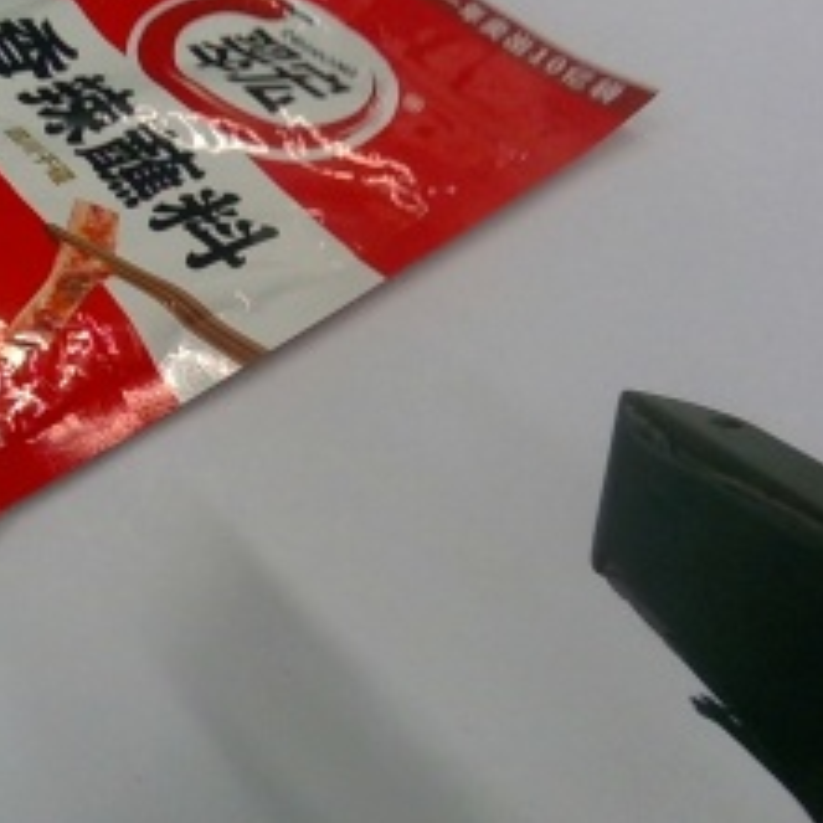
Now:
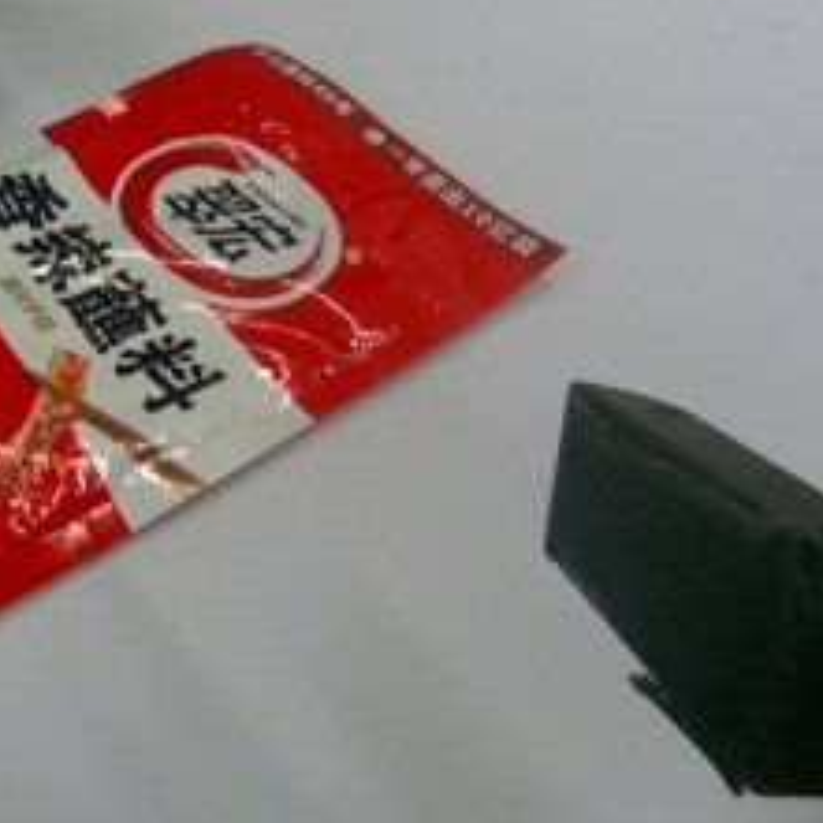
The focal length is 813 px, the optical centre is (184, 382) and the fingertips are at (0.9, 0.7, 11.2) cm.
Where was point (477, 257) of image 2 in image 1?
[551, 105]
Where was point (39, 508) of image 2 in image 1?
[69, 376]
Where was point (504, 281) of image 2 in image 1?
[585, 130]
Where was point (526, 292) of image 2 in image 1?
[611, 142]
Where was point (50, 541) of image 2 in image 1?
[84, 417]
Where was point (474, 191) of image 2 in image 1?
[542, 37]
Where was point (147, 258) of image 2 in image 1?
[175, 108]
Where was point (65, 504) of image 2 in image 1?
[99, 373]
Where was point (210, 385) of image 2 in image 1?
[261, 240]
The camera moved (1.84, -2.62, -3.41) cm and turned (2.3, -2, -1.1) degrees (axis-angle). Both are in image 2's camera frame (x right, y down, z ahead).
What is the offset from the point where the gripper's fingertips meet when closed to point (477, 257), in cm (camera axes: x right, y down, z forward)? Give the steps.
Same point in image 1: (551, 105)
Lens distortion: small
With the camera's turn undone = (551, 105) rotated by (-2.3, 2, 1.1) degrees = (586, 144)
Disparity in y = 144 - 257 = -113 px
Pixels from centre = 144 - 382 = -238 px
Depth = (focal length · move down - pixels from centre · move ahead) / disparity = (813 · (-2.62) - (-238) · (-3.41)) / (-113) = (-2130.06 - 811.58) / (-113) = -2941.64 / (-113) = 26.0 cm
Right of the camera = (x - centre x) · depth / focal length = (477 - 184) · 26.0 / 813 = 9.4 cm
Down from the camera = (y - centre y) · depth / focal length = (257 - 382) · 26.0 / 813 = -4.0 cm
Offset = (right, down, depth) - fingertips = (9.4, -4.0, 26.0) - (0.9, 0.7, 11.2) = (8.5, -4.7, 14.8) cm
Between the fingers? no
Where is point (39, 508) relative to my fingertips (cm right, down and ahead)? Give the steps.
Same point in image 1: (69, 376)
Lens distortion: small
With the camera's turn undone = (69, 376) rotated by (-2.3, 2, 1.1) degrees = (98, 407)
Disparity in y = 407 - 508 = -101 px
Pixels from centre = 407 - 382 = 25 px
Depth = (focal length · move down - pixels from centre · move ahead) / disparity = (813 · (-2.62) - 25 · (-3.41)) / (-101) = (-2130.06 - (-85.25)) / (-101) = -2044.81 / (-101) = 20.2 cm
Right of the camera = (x - centre x) · depth / focal length = (39 - 184) · 20.2 / 813 = -3.6 cm
Down from the camera = (y - centre y) · depth / focal length = (508 - 382) · 20.2 / 813 = 3.1 cm
Offset = (right, down, depth) - fingertips = (-3.6, 3.1, 20.2) - (0.9, 0.7, 11.2) = (-4.5, 2.4, 9.0) cm
Between the fingers? no
